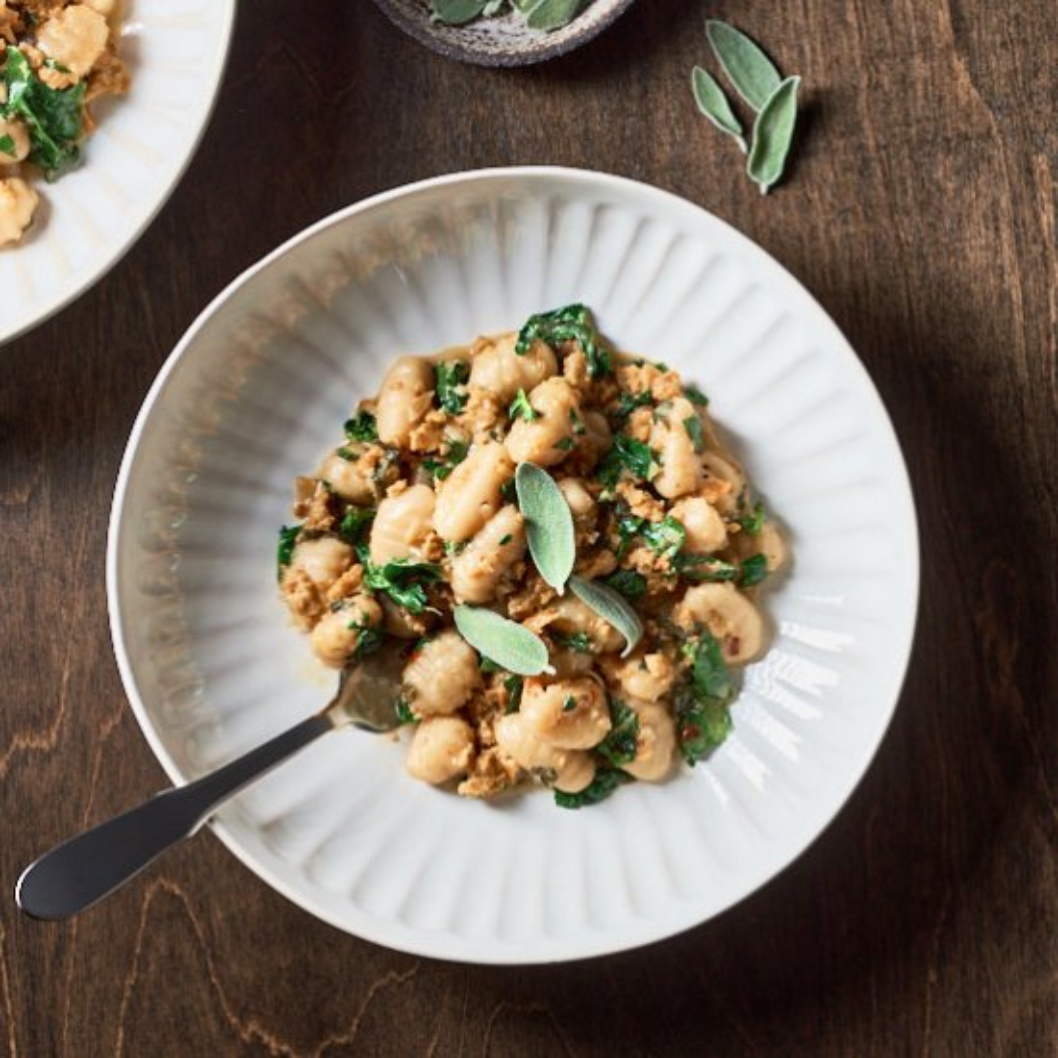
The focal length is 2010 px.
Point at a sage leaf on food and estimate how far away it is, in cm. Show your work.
Pixel: (547, 524)
Opposite edges: (529, 464), (564, 589)
Size in pixels = √((564 - 529)² + (589 - 464)²) = 130 px
Physical size ≈ 3.9 cm
Distance = focal length × physical size / size in pixels = 2010 × 3.9 / 130 = 60.3 cm
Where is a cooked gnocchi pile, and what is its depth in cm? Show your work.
Pixel: (537, 560)
Opposite edges: (364, 403), (722, 737)
Size in pixels = √((722 - 364)² + (737 - 403)²) = 490 px
Physical size ≈ 15.3 cm
Distance = focal length × physical size / size in pixels = 2010 × 15.3 / 490 = 62.8 cm
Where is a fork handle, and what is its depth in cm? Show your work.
Pixel: (147, 831)
Opposite edges: (20, 905), (331, 716)
Size in pixels = √((331 - 20)² + (905 - 716)²) = 364 px
Physical size ≈ 10.8 cm
Distance = focal length × physical size / size in pixels = 2010 × 10.8 / 364 = 59.6 cm
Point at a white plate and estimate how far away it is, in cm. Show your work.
Pixel: (299, 412)
Opposite edges: (154, 389), (876, 741)
Size in pixels = √((876 - 154)² + (741 - 389)²) = 803 px
Physical size ≈ 25.6 cm
Distance = focal length × physical size / size in pixels = 2010 × 25.6 / 803 = 64.1 cm
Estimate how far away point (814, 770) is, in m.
0.632
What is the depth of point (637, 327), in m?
0.651
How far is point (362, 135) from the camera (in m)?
0.667
